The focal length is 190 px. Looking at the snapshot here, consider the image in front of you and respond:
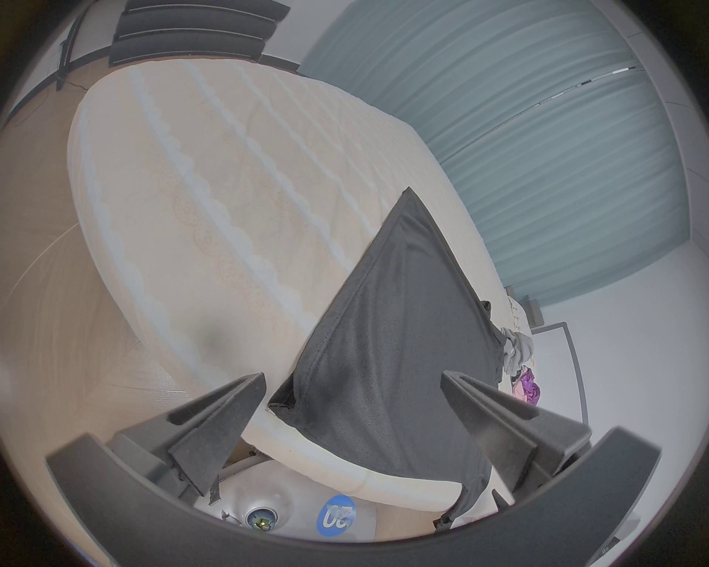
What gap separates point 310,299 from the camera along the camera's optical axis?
0.516ft

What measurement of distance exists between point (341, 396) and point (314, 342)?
0.164 feet

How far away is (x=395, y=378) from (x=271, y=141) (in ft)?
0.976

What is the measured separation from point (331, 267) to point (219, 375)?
12.9 cm

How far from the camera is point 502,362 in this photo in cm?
50.2

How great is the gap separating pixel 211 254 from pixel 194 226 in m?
0.025

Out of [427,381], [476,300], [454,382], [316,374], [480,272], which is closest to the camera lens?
[454,382]

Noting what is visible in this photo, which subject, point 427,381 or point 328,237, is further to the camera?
point 427,381

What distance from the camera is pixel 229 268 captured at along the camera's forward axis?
4.70 inches

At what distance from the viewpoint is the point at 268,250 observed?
14.3cm

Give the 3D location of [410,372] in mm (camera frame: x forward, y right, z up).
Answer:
(207, 66, -105)

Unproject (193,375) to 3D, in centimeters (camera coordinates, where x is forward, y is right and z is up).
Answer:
(8.9, -9.8, -5.7)

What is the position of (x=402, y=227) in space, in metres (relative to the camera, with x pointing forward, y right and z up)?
(0.298, 0.079, 0.091)

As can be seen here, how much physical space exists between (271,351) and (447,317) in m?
0.292

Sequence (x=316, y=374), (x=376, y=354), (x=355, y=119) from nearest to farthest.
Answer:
(x=316, y=374)
(x=376, y=354)
(x=355, y=119)

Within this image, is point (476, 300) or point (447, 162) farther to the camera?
point (447, 162)

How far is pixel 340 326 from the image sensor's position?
0.165 meters

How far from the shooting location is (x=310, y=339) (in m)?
0.145

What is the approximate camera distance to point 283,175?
0.175m

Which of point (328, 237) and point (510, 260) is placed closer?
point (328, 237)

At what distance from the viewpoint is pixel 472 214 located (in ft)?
4.478

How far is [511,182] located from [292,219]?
169.1 cm

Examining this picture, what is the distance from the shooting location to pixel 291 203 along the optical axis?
0.565 feet
